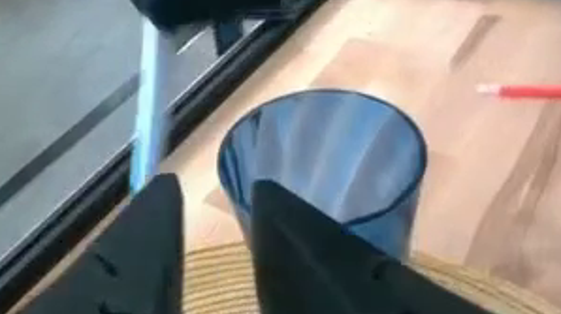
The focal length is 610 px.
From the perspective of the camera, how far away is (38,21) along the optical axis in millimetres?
2646

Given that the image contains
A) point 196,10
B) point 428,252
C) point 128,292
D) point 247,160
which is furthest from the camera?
point 428,252

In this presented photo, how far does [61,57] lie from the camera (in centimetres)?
237.1

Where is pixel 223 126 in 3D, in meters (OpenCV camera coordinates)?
(-0.046, -0.024, 0.482)

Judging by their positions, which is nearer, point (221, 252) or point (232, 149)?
point (232, 149)

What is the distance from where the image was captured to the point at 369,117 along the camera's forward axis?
11.91 inches

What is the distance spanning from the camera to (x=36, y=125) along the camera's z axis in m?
2.045

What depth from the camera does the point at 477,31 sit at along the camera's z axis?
0.537m

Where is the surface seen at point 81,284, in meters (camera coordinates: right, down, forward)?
(-0.022, 0.014, 0.065)

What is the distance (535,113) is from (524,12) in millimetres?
136

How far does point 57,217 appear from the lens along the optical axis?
1.330 feet

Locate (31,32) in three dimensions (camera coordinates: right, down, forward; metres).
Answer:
(-1.118, -0.555, 2.563)

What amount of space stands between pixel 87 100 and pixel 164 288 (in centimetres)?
217.0

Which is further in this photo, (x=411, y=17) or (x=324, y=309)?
(x=411, y=17)

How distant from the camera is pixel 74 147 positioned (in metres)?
1.931

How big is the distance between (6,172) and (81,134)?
275 mm

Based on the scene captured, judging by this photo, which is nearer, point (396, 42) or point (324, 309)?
point (324, 309)

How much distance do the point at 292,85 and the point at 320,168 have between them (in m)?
0.201

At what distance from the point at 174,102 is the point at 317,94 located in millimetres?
213

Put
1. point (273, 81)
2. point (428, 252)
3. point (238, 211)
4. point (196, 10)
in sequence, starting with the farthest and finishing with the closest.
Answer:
point (273, 81)
point (428, 252)
point (238, 211)
point (196, 10)

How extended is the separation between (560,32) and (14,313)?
459 millimetres

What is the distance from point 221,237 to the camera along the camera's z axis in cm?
40.1

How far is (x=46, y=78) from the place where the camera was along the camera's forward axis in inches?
89.55
